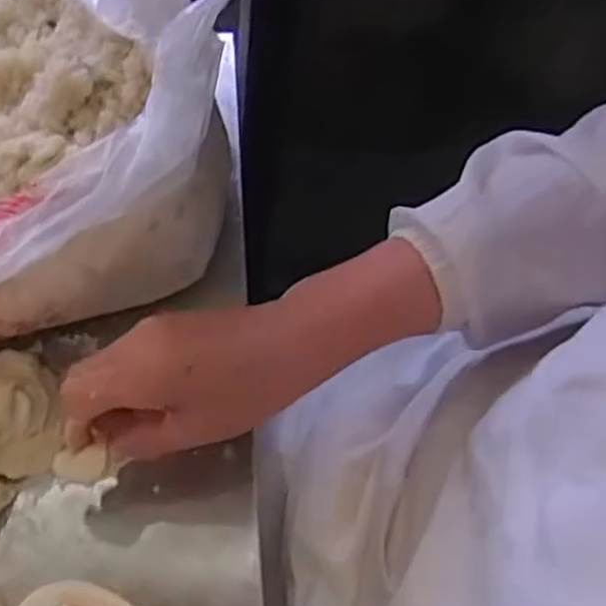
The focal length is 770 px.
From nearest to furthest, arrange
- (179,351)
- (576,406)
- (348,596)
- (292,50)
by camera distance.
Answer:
(576,406) < (179,351) < (348,596) < (292,50)

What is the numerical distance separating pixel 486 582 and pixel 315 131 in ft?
2.535

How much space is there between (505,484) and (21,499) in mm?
275

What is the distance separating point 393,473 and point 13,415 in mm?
234

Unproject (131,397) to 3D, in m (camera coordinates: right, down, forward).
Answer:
(-0.086, 0.047, 0.374)

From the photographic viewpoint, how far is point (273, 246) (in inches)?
45.83

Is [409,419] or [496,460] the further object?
[409,419]

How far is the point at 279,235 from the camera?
1.161m

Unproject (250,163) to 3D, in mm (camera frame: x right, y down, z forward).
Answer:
(-78, -196, 1100)

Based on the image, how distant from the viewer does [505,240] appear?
1.320ft

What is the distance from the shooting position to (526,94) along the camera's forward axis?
1020mm

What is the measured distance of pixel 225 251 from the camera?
0.534m

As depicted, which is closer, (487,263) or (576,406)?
(576,406)

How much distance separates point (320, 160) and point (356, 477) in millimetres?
653

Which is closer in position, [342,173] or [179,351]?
[179,351]

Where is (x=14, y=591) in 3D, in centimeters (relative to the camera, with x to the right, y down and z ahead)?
(-16.6, 16.6, 41.7)

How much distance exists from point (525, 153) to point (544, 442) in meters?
0.171

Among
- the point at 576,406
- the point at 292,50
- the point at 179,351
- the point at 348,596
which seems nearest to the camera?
the point at 576,406

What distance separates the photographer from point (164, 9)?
0.406 m

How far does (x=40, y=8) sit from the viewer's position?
0.460 m

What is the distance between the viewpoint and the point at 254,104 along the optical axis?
3.481 feet

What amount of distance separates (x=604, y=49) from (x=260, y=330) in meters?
0.757

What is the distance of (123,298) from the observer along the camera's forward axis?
0.483 m
